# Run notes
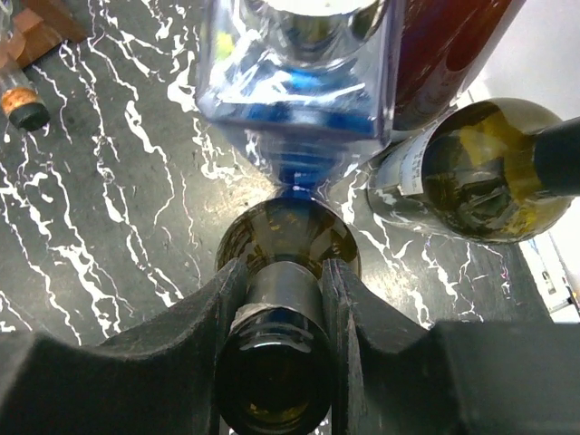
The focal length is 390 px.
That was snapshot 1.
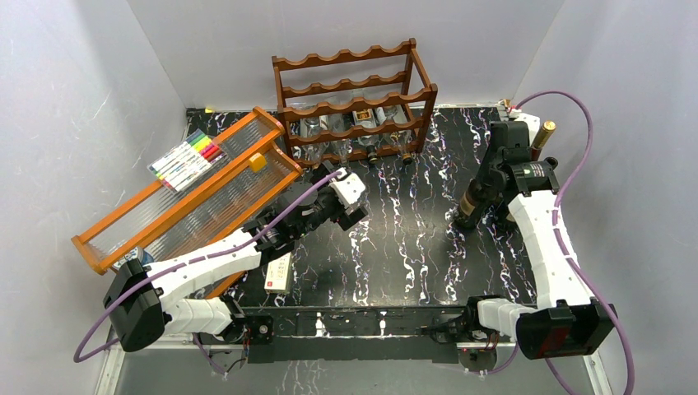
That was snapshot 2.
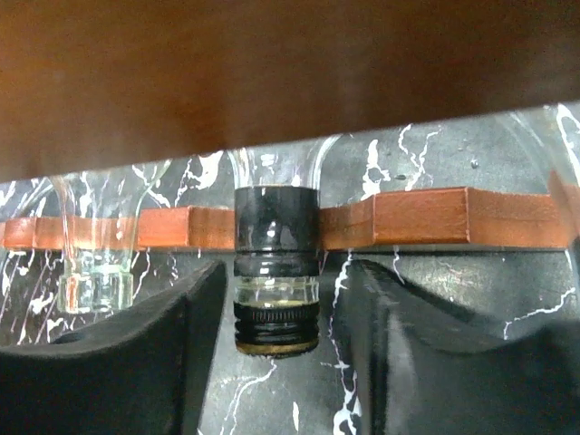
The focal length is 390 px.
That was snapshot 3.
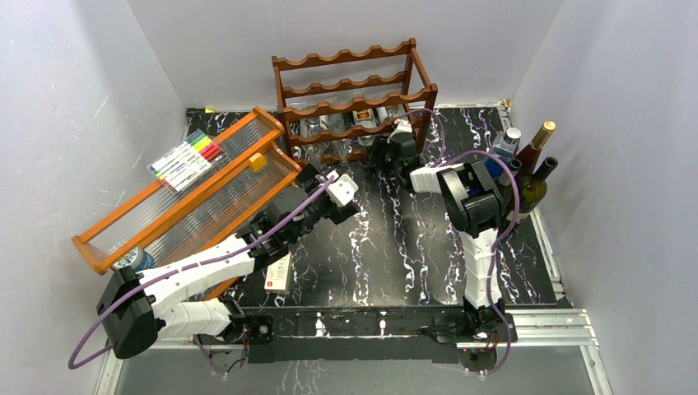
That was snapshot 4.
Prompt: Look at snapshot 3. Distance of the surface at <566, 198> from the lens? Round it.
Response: Approx. 11 centimetres.

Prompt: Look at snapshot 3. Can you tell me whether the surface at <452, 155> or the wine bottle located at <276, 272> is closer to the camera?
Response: The wine bottle located at <276, 272>.

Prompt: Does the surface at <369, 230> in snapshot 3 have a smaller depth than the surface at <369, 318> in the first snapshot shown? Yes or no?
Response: No.

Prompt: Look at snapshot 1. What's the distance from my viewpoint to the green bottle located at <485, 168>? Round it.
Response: Approx. 17 centimetres.

